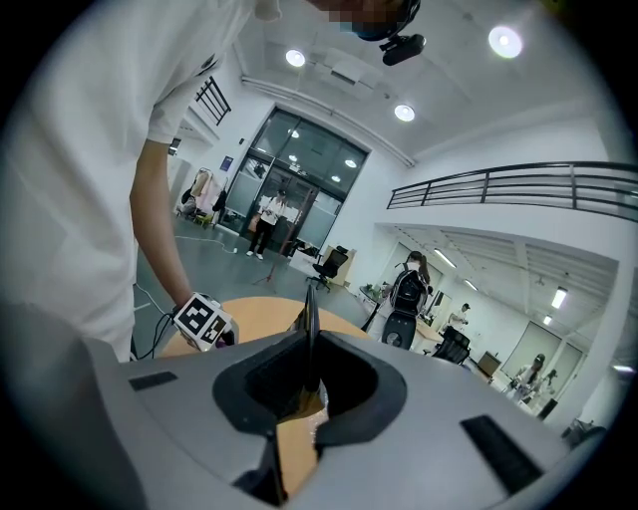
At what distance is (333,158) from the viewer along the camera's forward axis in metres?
4.005

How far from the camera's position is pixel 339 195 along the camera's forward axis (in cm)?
429.2

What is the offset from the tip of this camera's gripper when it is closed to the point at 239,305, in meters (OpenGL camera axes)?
(-0.317, -0.156, -0.475)

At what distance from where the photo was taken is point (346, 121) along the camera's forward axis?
337.4 centimetres

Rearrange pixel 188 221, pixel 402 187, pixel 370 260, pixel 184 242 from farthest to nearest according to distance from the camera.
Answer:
pixel 370 260 > pixel 402 187 > pixel 188 221 > pixel 184 242

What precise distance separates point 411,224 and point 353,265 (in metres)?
2.139

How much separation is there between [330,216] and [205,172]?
3625mm

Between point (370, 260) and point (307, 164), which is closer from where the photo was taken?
point (307, 164)

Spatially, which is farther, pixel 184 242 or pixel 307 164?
pixel 307 164

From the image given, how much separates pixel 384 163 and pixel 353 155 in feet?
3.221

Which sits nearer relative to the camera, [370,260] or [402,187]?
[402,187]

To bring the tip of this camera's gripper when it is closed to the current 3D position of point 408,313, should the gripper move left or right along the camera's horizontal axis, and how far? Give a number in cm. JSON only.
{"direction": "right", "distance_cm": 90.0}

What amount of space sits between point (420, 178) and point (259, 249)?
14.976 feet

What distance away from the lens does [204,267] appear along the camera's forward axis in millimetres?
2016

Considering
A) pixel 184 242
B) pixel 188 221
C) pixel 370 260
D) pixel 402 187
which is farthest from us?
pixel 370 260

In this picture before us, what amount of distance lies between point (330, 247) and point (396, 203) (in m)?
2.303

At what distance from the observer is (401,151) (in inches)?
142.88

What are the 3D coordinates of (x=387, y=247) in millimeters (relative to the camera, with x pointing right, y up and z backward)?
(2324, 280, -4626)

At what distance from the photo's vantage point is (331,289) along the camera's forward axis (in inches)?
156.44

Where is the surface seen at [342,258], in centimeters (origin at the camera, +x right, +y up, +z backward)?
(62.4, -5.7, -352.0)

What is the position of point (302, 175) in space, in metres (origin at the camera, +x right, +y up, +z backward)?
(-0.391, 2.322, -4.021)

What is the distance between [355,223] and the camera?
433.2 centimetres

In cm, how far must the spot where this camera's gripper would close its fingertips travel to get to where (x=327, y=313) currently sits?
84.5

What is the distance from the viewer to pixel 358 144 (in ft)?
12.690

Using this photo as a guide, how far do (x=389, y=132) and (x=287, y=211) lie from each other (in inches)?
147.22

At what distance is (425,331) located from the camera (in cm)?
238.6

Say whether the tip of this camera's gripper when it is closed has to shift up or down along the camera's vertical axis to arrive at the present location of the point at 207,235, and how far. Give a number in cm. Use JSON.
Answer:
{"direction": "up", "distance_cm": 53.0}
